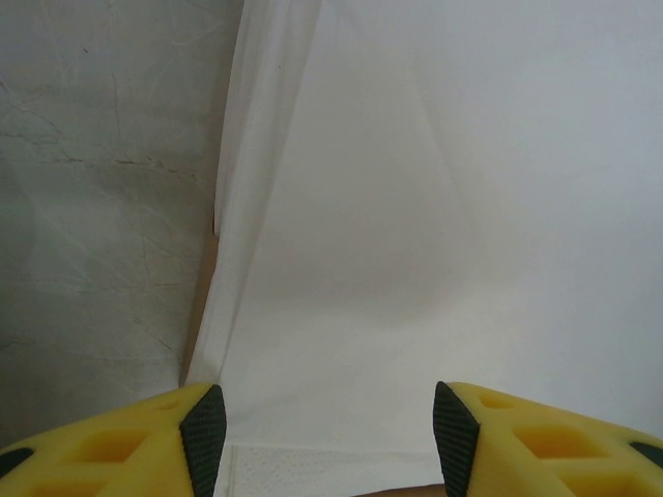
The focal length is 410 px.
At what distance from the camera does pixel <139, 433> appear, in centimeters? That's 6.9 cm.
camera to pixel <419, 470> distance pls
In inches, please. 8.5 in or so.
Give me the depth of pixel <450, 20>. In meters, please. Close to 0.157 m.
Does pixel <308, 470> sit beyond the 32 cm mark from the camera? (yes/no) no
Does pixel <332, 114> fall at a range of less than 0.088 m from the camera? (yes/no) no
